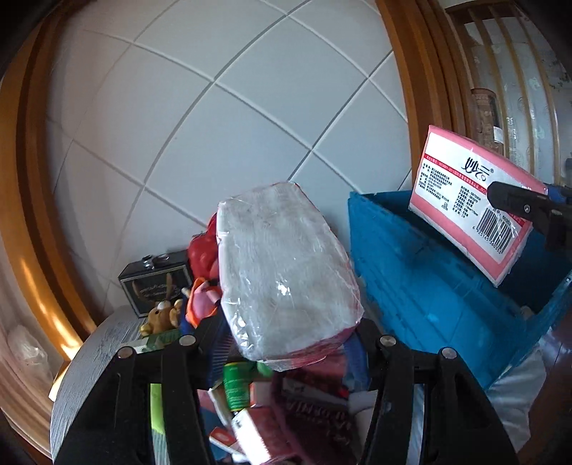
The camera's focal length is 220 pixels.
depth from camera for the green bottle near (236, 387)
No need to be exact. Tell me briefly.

293 mm.

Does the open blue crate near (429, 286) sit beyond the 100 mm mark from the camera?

Yes

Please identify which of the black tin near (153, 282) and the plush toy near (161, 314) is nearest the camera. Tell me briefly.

The plush toy is nearer the lens.

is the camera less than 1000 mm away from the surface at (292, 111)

Yes

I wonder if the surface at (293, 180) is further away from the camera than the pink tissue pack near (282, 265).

Yes

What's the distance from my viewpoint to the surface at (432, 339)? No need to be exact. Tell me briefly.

That's 233 mm.

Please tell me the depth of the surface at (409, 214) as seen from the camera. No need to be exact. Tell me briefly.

614 mm or so.

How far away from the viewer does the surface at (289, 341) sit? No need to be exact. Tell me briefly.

Depth: 73 mm.

